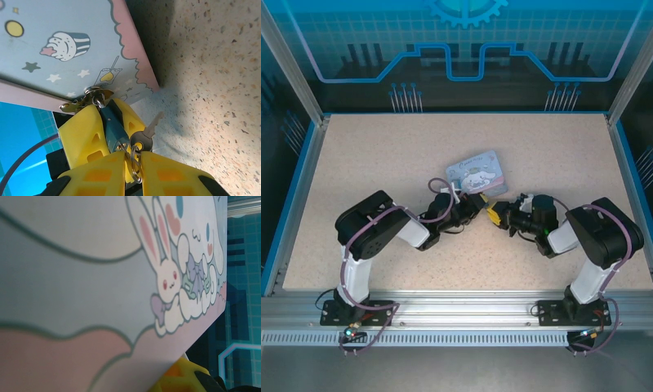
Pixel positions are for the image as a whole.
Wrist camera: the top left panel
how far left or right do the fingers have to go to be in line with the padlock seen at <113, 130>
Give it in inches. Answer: About 0.4 inches to the left.
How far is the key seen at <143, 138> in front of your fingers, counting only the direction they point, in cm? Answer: Roughly 1.2 centimeters ahead of the tips.
